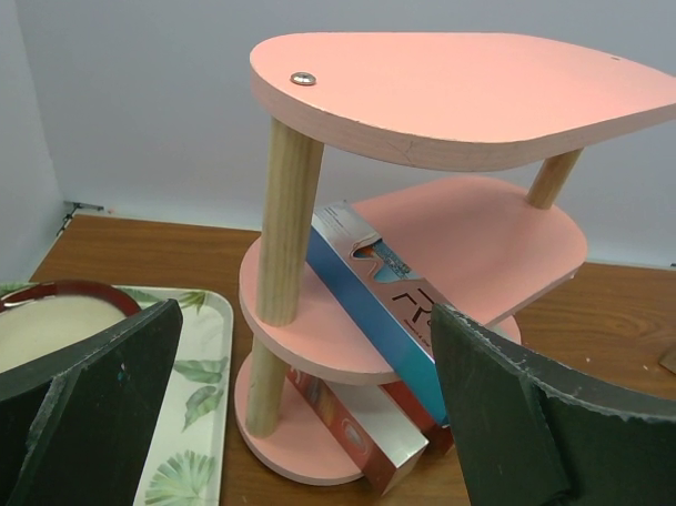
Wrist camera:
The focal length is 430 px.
Fingertips: closer than 100 millimetres to the toothpaste box @ x=373, y=431? Yes or no? No
